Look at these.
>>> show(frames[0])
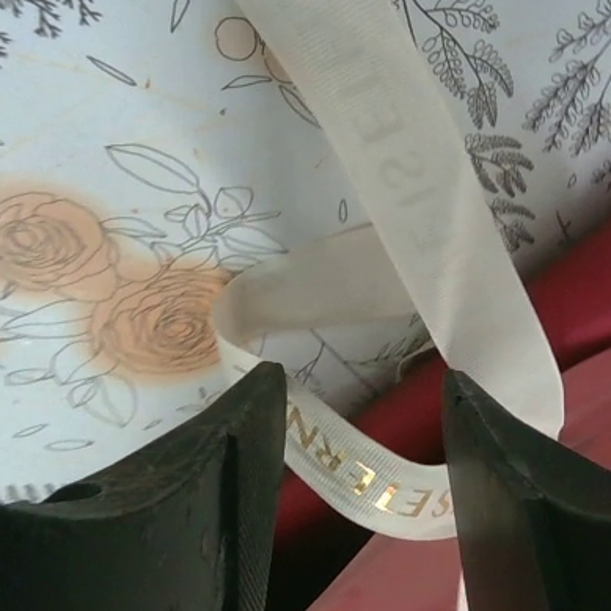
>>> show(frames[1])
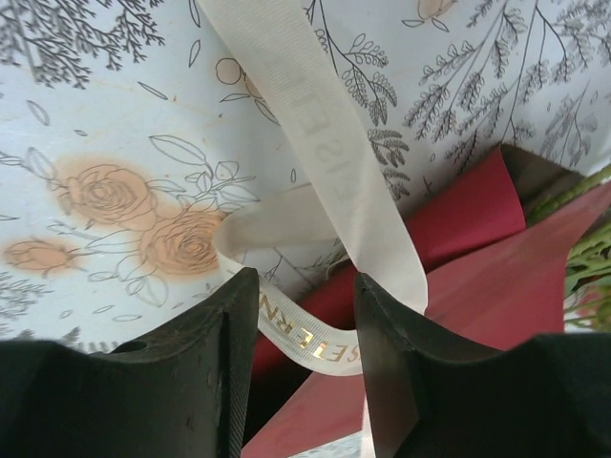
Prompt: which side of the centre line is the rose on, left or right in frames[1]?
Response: left

